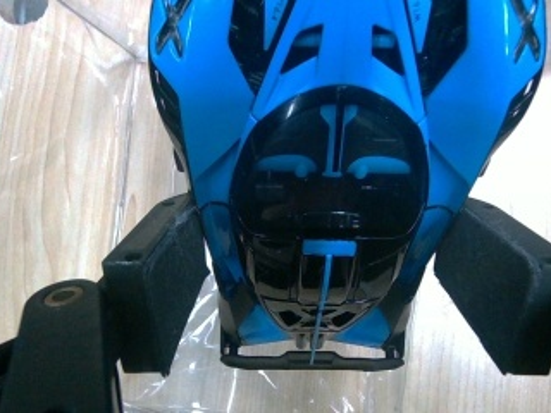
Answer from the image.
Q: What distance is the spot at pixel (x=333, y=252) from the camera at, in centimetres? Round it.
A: 8 centimetres
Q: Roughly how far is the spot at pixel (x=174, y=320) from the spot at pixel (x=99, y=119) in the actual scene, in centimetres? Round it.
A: 22 centimetres
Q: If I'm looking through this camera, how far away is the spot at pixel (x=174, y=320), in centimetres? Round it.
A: 8 centimetres
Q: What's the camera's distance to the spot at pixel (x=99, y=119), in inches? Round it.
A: 10 inches
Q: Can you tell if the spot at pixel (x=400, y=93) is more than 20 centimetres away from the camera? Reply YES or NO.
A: NO
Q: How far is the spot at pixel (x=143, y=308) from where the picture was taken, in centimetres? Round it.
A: 7 centimetres
